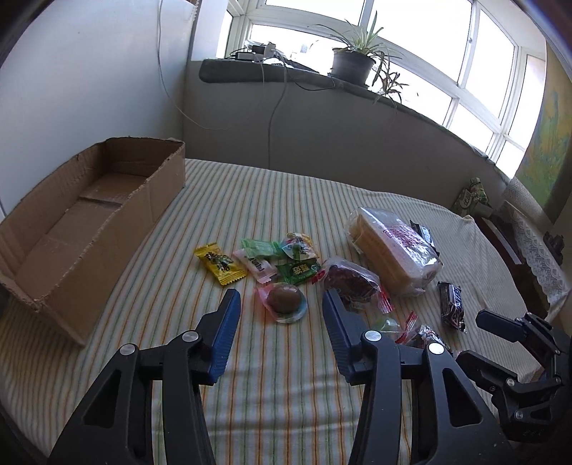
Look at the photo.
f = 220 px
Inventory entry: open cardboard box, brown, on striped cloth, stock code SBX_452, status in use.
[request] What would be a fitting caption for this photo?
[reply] Black robot grippers reach toward wrapped items on a striped tablecloth beside an open cardboard box.
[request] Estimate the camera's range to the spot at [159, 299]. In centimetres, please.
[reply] 15.5
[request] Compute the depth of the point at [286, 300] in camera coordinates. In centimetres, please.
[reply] 17.0
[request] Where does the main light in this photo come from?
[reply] Bright daylight comes in through the large windows at the back.
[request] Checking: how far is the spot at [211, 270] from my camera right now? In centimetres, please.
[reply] 18.3
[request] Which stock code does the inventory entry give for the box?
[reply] The entry gives the stock code SBX_452.
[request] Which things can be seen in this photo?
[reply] An open cardboard box, small wrapped items, a larger clear-wrapped package, a striped cloth, a potted plant, windows and black robot fingers are in view.
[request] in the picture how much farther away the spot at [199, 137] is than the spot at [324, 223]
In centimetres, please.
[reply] 34.6
